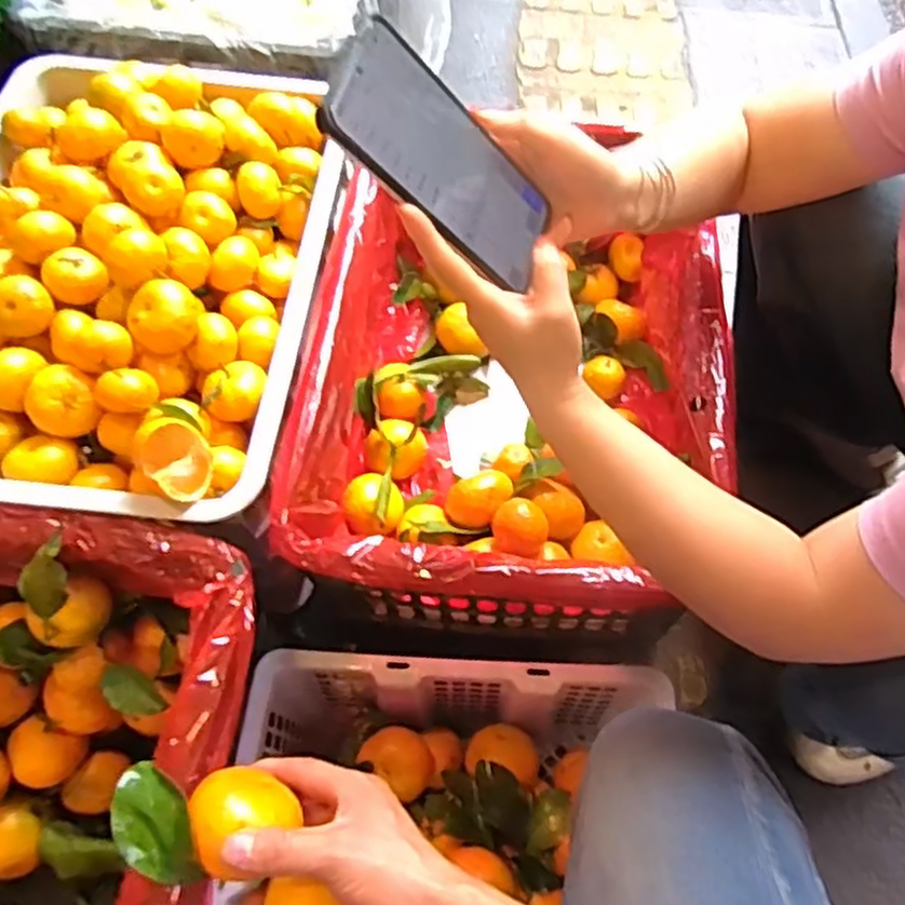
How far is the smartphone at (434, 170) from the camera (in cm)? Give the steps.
Opposite edges: (338, 58), (533, 254)
True span across the line of sight ≈ 15.4 cm
Span in pixels = √((533 - 338)² + (254 - 58)²) = 276 px
Focal length ≈ 770 px
Depth = focal length · true span / span in pixels = 770 · 15.4 / 276 = 43.0 cm
